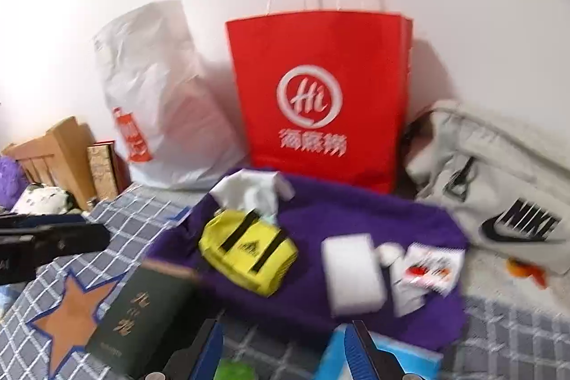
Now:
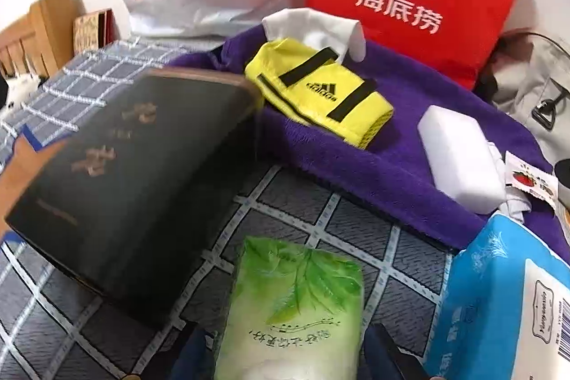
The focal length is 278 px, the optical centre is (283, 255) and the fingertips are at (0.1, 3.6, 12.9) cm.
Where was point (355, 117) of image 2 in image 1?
[268, 266]
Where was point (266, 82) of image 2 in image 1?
[212, 253]
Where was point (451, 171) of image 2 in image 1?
[332, 293]
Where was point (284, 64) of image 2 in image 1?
[224, 233]
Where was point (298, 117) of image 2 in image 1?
[232, 275]
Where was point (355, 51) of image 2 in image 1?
[284, 193]
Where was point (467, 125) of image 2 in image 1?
[356, 245]
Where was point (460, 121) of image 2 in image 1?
[349, 245]
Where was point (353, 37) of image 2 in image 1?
[277, 185]
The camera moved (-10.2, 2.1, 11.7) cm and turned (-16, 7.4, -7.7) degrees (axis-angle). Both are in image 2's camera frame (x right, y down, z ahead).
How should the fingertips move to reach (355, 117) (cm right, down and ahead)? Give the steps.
Same point in image 1: (268, 266)
Lens distortion: too large to triangulate
Depth by eye ≈ 16.8 cm
Right of the camera ≈ 4.9 cm
Down from the camera ≈ -9.4 cm
Offset = (right, down, depth) − fingertips = (4.9, -9.4, 16.8) − (0.1, 3.6, 12.9) = (4.8, -13.0, 3.9) cm
Between the fingers? no
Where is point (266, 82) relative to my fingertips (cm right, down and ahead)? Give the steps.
Same point in image 1: (212, 253)
Lens distortion: large, but it mostly cancels out here
Corrected for the turn = (212, 253) rotated by (16, -7.4, 7.7) degrees = (174, 158)
Shift in x = 174 − 266 = -92 px
Pixels from centre = 174 − 283 = -109 px
Depth = (focal length × move right − pixels from centre × move ahead) / shift = (278 × (-10.2) − (-109) × 11.7) / (-92) = (-2835.6 − (-1275.3)) / (-92) = -1560.3 / (-92) = 17.0 cm
Right of the camera ≈ -1.3 cm
Down from the camera ≈ -12.4 cm
Offset = (right, down, depth) − fingertips = (-1.3, -12.4, 17.0) − (0.1, 3.6, 12.9) = (-1.4, -16.0, 4.1) cm
Between the fingers? no
